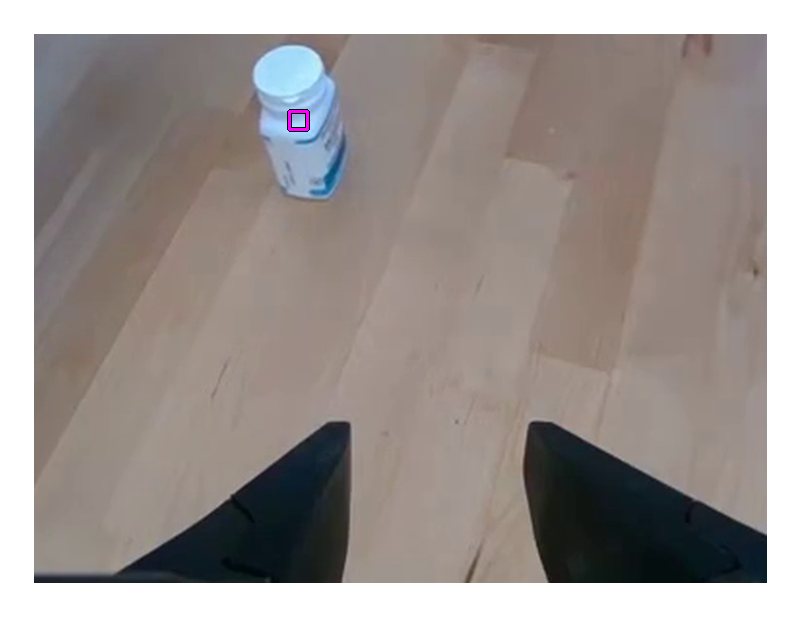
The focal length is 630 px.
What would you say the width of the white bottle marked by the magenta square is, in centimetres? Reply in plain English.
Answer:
I'd estimate 5 cm.
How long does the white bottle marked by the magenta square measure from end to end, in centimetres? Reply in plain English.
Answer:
Around 9 cm long.
